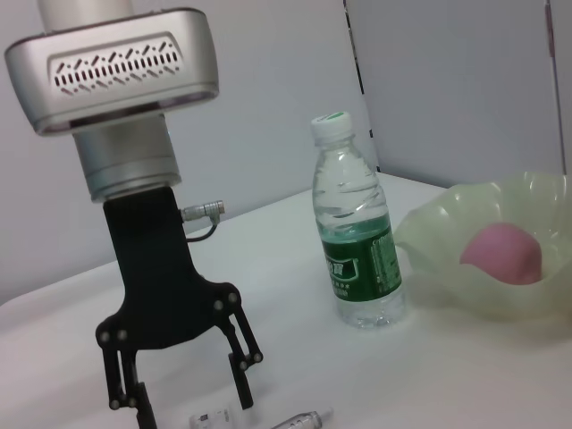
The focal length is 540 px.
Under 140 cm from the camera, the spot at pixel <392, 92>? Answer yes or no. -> Yes.
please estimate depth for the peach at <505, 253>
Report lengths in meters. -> Roughly 0.433 m.
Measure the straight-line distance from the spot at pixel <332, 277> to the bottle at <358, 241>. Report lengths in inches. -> Roughly 1.9 in.
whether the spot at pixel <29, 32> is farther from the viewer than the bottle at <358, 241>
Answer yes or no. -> Yes.
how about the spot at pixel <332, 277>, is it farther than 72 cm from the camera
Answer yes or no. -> No.
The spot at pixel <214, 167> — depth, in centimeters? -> Roughly 84.0 cm.
